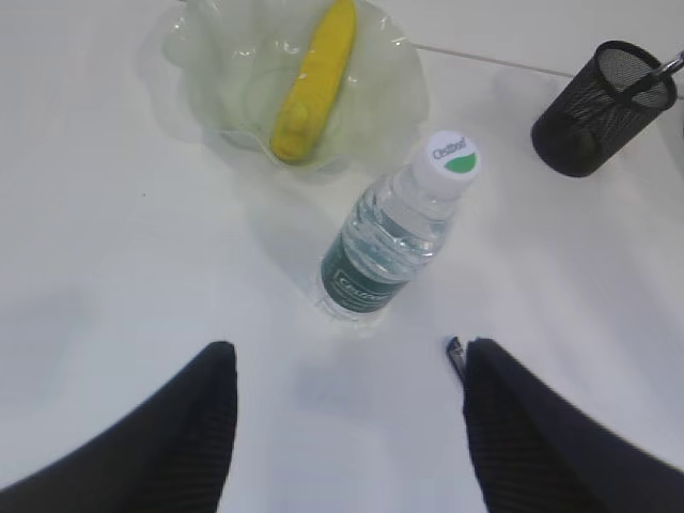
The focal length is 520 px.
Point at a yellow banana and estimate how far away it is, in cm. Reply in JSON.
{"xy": [302, 117], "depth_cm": 35.8}
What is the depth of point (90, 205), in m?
0.380
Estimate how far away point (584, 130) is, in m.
0.491
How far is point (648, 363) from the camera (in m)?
0.446
